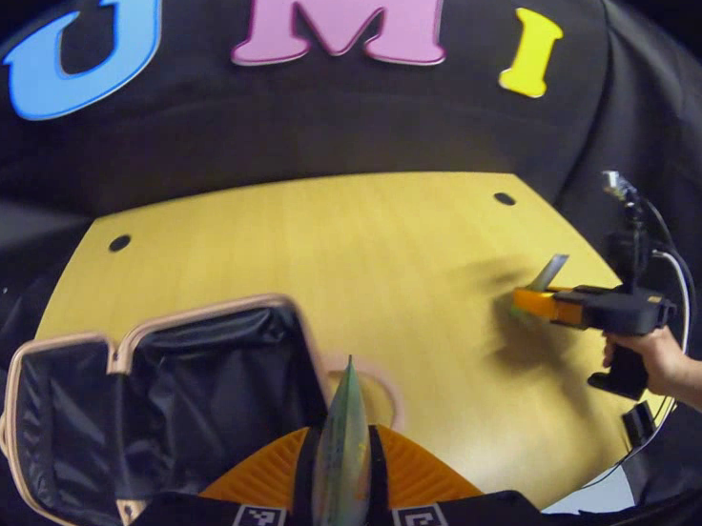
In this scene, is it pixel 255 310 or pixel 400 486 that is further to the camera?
pixel 255 310

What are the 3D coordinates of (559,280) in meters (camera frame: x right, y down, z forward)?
(0.295, 0.021, 0.359)

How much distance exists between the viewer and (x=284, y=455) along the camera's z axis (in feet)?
0.303

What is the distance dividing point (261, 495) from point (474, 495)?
2.55 inches

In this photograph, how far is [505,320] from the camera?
1.009 feet

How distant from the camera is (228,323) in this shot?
0.245 m

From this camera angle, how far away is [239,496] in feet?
0.198

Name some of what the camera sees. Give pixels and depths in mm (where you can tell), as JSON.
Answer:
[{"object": "flat greenish sachet", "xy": [343, 457], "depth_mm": 90}, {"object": "pale tube", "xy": [547, 274]}, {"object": "wooden table", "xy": [343, 258]}, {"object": "suitcase", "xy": [152, 409]}]

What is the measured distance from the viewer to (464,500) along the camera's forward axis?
0.178 ft

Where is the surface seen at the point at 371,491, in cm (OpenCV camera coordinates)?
(0.7, 7.8, 6.8)

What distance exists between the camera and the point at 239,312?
0.826 feet

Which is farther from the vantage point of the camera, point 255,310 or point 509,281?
point 509,281

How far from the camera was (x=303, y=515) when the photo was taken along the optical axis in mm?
55

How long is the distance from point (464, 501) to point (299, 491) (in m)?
0.050

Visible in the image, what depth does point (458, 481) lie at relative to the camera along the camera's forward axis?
0.069m

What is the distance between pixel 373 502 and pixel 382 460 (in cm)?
2.7

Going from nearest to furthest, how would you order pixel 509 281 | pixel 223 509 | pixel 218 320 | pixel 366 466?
pixel 223 509 < pixel 366 466 < pixel 218 320 < pixel 509 281

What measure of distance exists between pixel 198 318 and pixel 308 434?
0.582 feet
